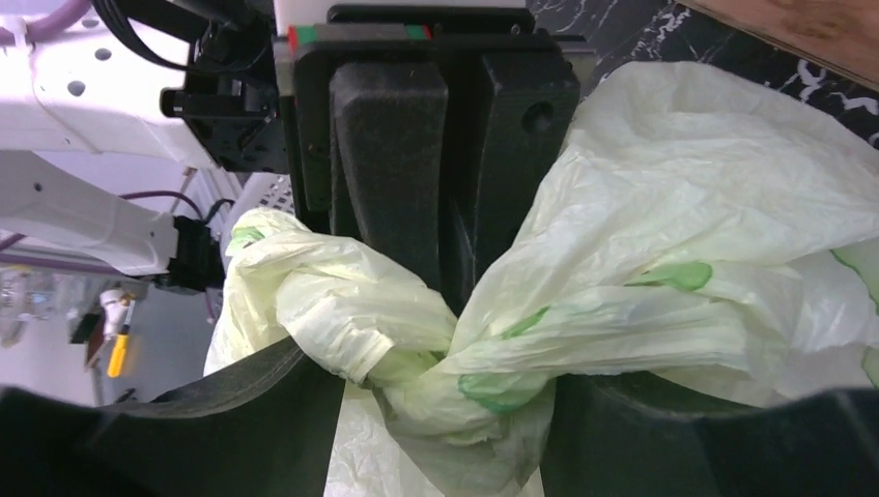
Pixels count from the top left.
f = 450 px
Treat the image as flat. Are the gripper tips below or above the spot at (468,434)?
above
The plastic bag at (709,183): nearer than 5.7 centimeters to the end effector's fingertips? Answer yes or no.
no
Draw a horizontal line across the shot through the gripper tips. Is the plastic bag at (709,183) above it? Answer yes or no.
yes
